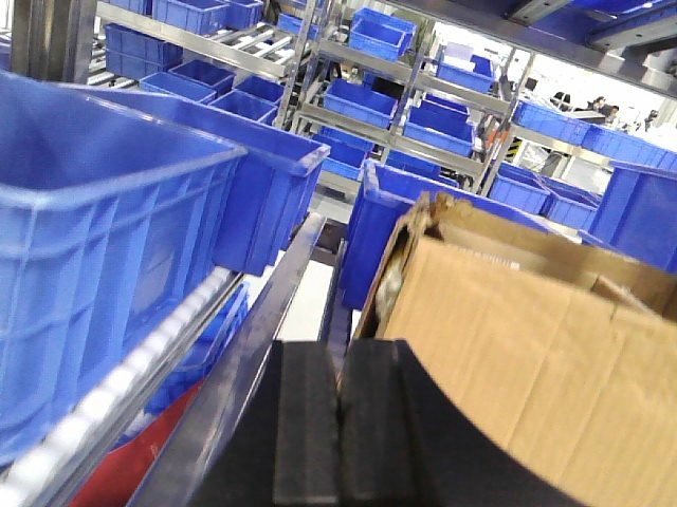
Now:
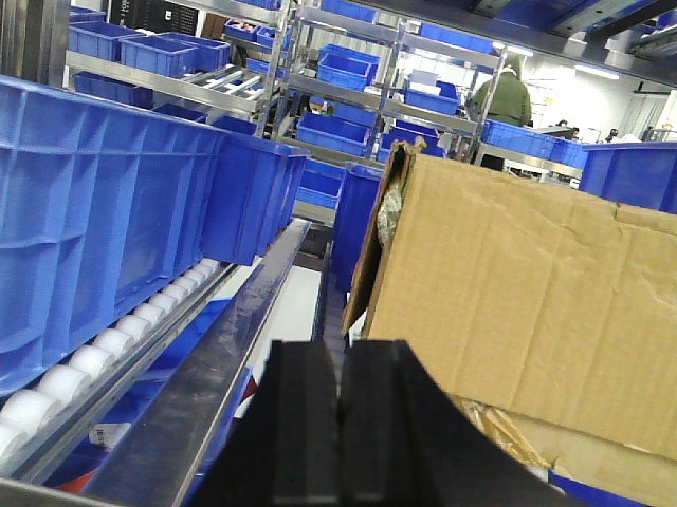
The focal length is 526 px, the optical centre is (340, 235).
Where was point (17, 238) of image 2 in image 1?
[28, 324]
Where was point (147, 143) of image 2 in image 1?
[159, 197]
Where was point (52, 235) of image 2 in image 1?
[62, 310]
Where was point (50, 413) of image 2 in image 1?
[57, 467]
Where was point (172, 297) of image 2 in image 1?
[181, 319]
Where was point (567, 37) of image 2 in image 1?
[604, 52]
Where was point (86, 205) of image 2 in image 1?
[96, 277]
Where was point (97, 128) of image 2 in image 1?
[108, 208]
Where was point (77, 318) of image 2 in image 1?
[86, 366]
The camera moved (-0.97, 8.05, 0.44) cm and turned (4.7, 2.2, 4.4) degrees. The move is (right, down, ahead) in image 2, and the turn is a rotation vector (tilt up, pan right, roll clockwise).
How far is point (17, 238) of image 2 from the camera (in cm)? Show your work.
In image 1: (28, 324)
Lens distortion: small
Without the rotation = (28, 324) rotated by (-4.7, -2.2, -4.4) degrees = (3, 398)
Disparity in y = 398 - 238 = 160 px
Pixels from centre = 398 - 235 = 163 px
Depth = (focal length · move down - pixels from centre · move ahead) / disparity = (526 · 8.05 - 163 · 0.44) / 160 = (4234.3 - 71.72) / 160 = 4162.58 / 160 = 26.0 cm
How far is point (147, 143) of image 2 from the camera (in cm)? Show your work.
In image 1: (159, 197)
Lens distortion: small
Without the rotation = (159, 197) rotated by (-4.7, -2.2, -4.4) degrees = (136, 255)
Disparity in y = 255 - 143 = 112 px
Pixels from centre = 255 - 235 = 20 px
Depth = (focal length · move down - pixels from centre · move ahead) / disparity = (526 · 8.05 - 20 · 0.44) / 112 = (4234.3 - 8.8) / 112 = 4225.5 / 112 = 37.7 cm
